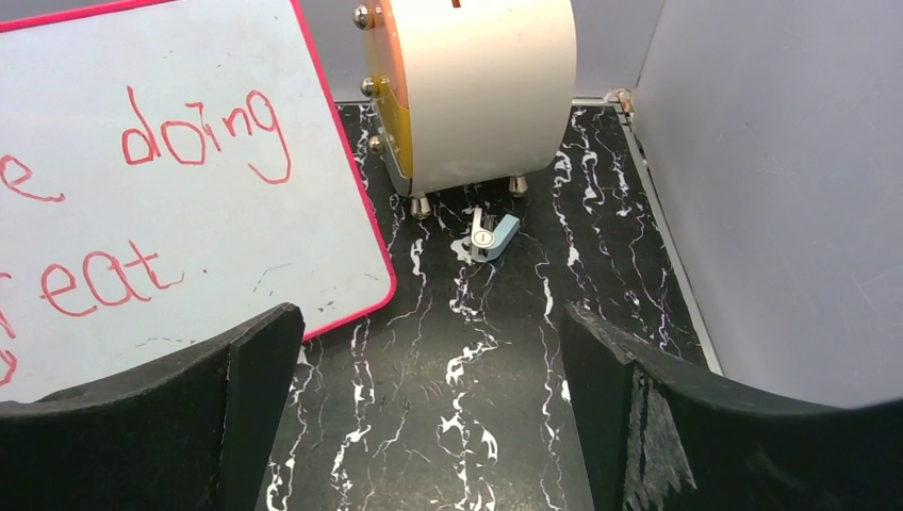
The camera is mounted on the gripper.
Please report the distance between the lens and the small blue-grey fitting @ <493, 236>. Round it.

0.51 metres.

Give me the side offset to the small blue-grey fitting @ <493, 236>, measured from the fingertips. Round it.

Right 0.06 metres.

